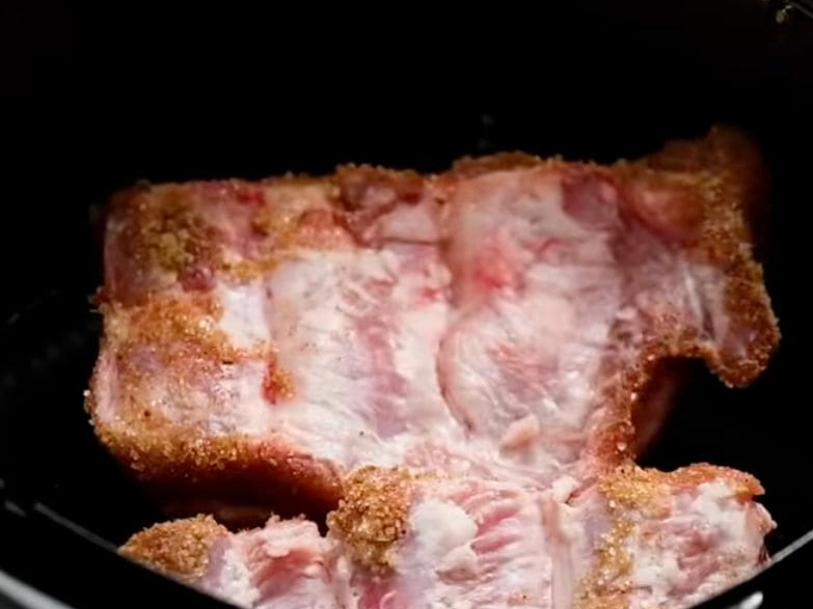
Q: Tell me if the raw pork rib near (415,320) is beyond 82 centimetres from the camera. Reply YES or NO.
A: NO.
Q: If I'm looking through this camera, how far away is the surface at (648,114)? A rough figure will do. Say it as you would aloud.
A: Fifty-five centimetres.
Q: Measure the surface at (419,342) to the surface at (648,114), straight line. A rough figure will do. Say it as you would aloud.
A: Seven centimetres.
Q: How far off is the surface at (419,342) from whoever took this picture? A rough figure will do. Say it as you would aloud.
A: Fifty-two centimetres.
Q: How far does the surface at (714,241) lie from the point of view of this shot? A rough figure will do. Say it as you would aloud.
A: Fifty-two centimetres.
